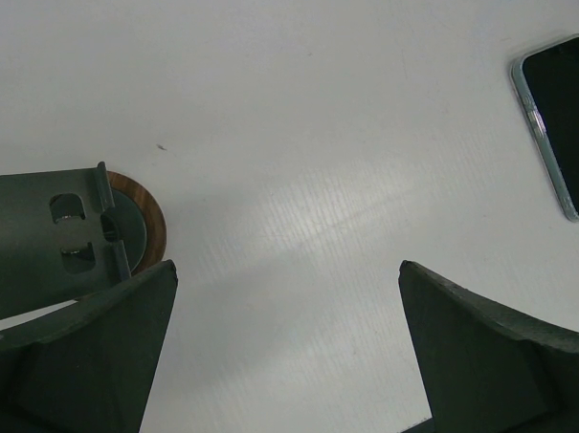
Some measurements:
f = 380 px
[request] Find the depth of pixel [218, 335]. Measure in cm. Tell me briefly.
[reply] Maybe 27.4 centimetres.
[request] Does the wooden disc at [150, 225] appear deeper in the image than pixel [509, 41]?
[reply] no
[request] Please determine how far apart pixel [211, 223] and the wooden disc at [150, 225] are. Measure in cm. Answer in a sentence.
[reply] I'd say 4.2 centimetres.
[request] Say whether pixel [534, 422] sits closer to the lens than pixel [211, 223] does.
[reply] yes
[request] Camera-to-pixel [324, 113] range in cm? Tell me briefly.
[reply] 29.3 centimetres or so.
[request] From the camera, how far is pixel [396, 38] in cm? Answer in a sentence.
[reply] It's roughly 30.5 centimetres from the lens.
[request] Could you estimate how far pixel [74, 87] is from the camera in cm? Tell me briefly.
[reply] Estimated at 27.0 centimetres.
